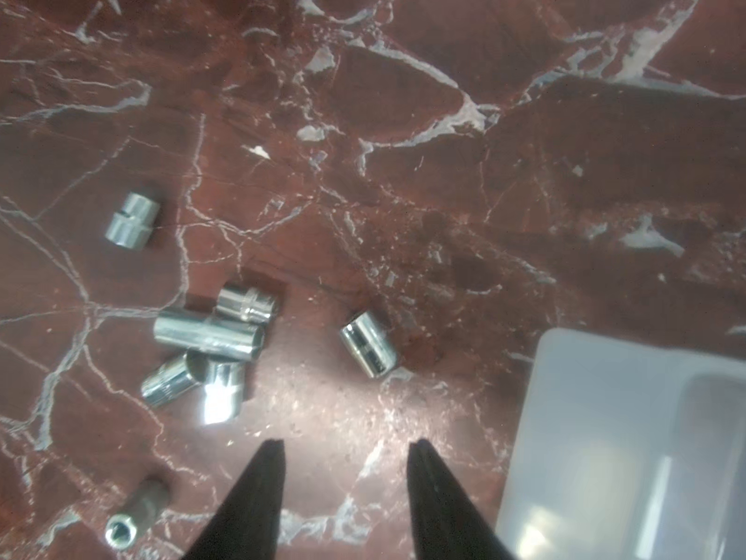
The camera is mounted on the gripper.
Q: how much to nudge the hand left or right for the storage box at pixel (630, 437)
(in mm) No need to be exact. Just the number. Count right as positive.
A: 128
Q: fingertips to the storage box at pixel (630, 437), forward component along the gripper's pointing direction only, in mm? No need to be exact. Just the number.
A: 34
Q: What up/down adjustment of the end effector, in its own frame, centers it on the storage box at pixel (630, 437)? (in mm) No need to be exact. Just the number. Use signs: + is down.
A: 35
